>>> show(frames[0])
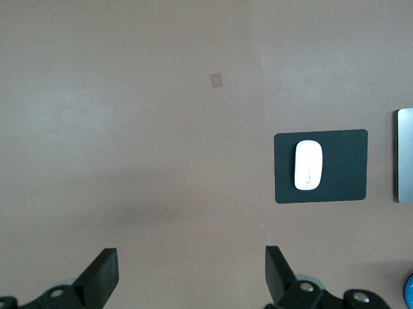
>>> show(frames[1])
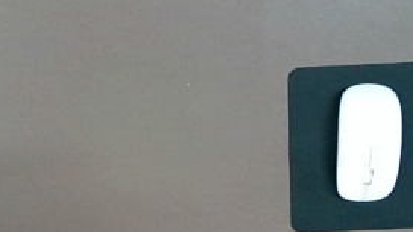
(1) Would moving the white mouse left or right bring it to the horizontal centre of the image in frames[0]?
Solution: Left
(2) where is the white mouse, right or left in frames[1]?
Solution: Right
